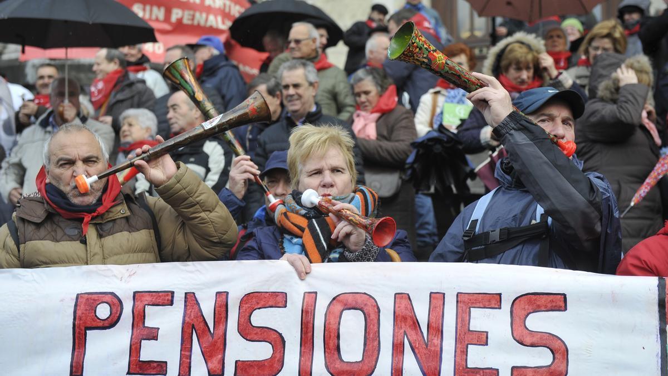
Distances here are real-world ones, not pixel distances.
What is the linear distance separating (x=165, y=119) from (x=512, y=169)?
14.5ft

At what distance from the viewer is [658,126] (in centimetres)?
655

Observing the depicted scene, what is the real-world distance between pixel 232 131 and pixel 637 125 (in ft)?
9.94

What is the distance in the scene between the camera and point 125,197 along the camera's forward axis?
421cm

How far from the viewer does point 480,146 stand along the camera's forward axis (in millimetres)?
6273

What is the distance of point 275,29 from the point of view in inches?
345

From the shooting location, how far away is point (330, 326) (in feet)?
11.7

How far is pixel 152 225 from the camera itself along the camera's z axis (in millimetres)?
4152

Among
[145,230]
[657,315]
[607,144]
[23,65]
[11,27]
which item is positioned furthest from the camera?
[23,65]

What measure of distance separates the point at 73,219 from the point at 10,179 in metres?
3.32

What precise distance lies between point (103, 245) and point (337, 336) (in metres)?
1.21

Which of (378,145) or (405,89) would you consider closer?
(378,145)

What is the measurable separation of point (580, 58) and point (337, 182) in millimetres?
4362

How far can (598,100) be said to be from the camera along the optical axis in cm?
616

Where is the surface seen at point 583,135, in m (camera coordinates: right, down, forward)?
(1.71, -0.36, 6.02)

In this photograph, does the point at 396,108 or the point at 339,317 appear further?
the point at 396,108

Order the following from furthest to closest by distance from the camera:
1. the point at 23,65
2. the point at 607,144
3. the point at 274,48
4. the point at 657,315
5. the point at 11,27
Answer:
the point at 23,65, the point at 274,48, the point at 11,27, the point at 607,144, the point at 657,315

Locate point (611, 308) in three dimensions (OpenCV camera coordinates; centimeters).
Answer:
(104, 45, 331)

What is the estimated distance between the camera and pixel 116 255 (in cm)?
402

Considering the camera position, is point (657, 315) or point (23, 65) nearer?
point (657, 315)

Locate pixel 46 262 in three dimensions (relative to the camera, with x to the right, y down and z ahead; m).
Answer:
(-1.30, 0.33, 3.97)

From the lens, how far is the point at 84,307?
3.80 metres

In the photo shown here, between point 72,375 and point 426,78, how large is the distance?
5032 mm
